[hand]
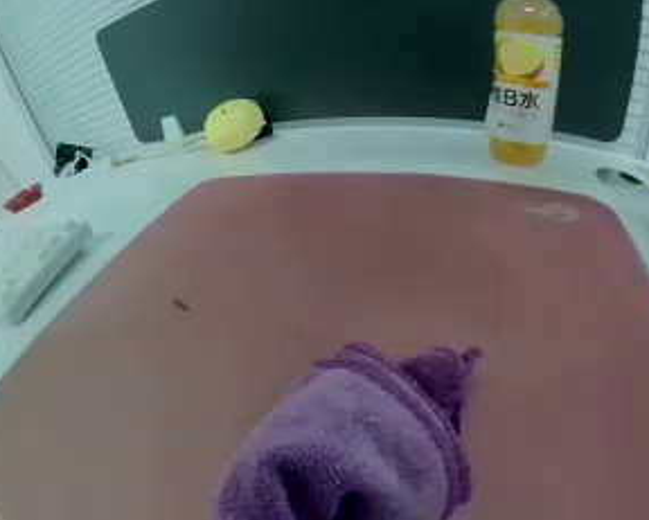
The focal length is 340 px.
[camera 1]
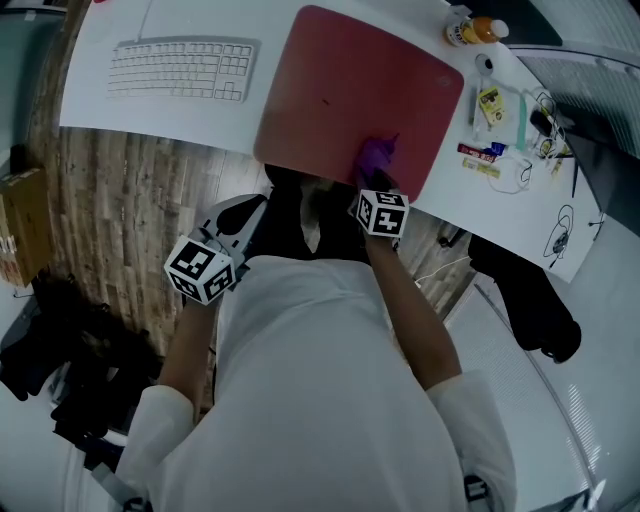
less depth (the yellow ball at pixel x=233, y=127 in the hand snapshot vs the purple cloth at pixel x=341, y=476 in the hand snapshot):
the purple cloth
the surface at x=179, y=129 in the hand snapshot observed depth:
60.2 centimeters
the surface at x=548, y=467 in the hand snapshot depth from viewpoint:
11.2 centimeters
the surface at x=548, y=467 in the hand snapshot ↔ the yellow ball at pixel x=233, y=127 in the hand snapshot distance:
50.1 centimeters
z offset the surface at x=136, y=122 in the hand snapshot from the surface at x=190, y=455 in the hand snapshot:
49.5 centimeters
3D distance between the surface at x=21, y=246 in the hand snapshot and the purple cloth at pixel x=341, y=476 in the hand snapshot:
41.8 centimeters
